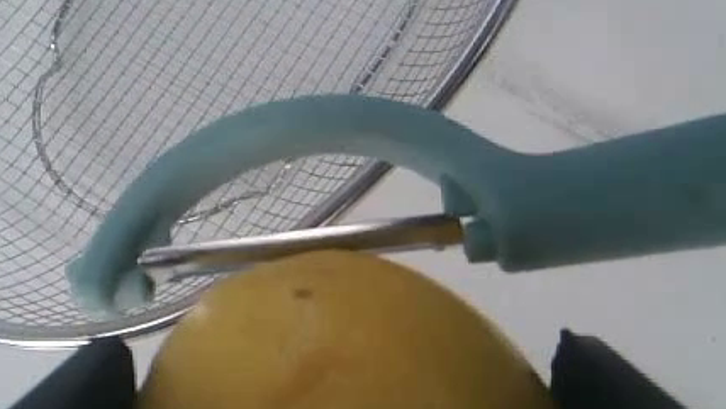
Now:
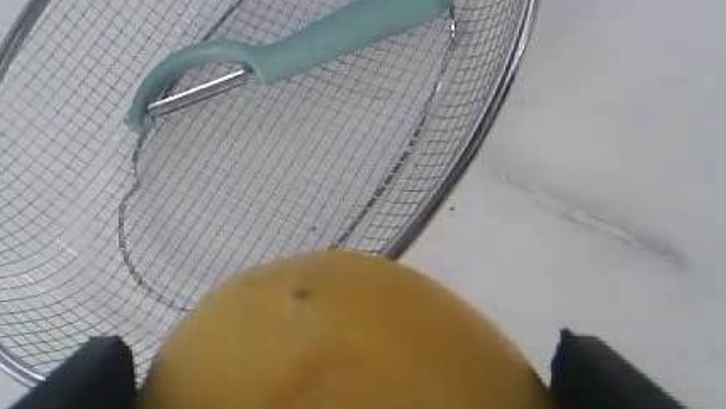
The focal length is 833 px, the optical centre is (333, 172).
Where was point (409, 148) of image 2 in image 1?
[393, 43]
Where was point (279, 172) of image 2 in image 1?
[233, 60]
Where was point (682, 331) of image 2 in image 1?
[698, 277]
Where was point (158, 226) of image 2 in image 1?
[83, 115]
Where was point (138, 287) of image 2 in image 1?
[55, 188]
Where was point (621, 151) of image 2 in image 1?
[641, 63]
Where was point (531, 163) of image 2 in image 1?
[535, 70]
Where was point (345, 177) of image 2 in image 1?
[313, 72]
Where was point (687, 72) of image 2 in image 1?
out of view
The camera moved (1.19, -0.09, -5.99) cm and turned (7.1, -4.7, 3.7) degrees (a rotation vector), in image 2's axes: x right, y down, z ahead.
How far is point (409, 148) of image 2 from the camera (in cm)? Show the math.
In image 1: (393, 43)
Lens distortion: small
Without the rotation = (393, 43) rotated by (-7.1, 4.7, -3.7) degrees = (456, 141)
Disparity in x = 456 − 409 = 47 px
Pixels from centre = 456 − 333 = 123 px
Depth = (focal length × move right − pixels from centre × move ahead) ÷ disparity = (833 × 1.19 − 123 × (-5.99)) ÷ 47 = (991.27 − (-736.77)) ÷ 47 = 1728.04 ÷ 47 = 36.8 cm
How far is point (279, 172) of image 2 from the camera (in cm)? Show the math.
In image 1: (233, 60)
Lens distortion: small
Without the rotation = (233, 60) rotated by (-7.1, 4.7, -3.7) degrees = (299, 169)
Disparity in x = 299 − 279 = 20 px
Pixels from centre = 299 − 333 = -34 px
Depth = (focal length × move right − pixels from centre × move ahead) ÷ disparity = (833 × 1.19 − (-34) × (-5.99)) ÷ 20 = (991.27 − 203.66) ÷ 20 = 787.61 ÷ 20 = 39.4 cm
